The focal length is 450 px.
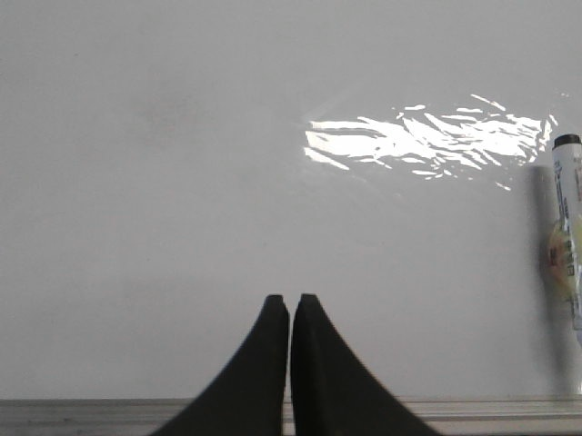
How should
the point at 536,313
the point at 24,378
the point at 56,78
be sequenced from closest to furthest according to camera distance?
the point at 24,378
the point at 536,313
the point at 56,78

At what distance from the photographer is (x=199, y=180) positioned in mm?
254

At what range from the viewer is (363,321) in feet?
0.778

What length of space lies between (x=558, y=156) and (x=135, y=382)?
0.861ft

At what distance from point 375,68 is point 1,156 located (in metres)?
0.223

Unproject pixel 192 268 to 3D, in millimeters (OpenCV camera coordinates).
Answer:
(-53, 37, 240)

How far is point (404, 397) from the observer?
0.228 meters

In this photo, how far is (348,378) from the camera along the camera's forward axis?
7.7 cm

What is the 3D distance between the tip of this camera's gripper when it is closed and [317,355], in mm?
33

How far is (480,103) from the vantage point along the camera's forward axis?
27.9 cm

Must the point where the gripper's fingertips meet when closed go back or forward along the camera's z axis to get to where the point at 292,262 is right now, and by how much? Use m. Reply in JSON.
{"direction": "forward", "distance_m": 0.128}

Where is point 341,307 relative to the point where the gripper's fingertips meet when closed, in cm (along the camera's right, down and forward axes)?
(2.7, 2.4, 12.2)

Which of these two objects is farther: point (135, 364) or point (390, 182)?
point (390, 182)

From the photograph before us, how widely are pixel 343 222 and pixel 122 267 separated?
0.399 ft

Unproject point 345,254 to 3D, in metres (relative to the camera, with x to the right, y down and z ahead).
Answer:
(0.030, 0.030, 0.247)

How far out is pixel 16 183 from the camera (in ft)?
0.812

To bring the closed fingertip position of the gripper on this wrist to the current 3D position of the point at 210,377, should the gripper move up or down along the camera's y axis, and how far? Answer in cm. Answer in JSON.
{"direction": "down", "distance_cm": 5.6}

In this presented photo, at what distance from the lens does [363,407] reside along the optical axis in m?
0.068

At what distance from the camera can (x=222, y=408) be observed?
67 mm

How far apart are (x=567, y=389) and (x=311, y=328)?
0.208 m

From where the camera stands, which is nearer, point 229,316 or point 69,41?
point 229,316

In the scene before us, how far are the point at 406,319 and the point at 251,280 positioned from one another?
0.085 m

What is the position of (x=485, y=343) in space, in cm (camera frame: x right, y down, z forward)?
(10.1, 7.5, 23.7)

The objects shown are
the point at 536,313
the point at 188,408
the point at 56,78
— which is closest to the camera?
the point at 188,408

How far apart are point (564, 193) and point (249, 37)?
20.8cm

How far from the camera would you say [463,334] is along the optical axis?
0.778ft

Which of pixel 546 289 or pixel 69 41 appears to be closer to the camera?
pixel 546 289
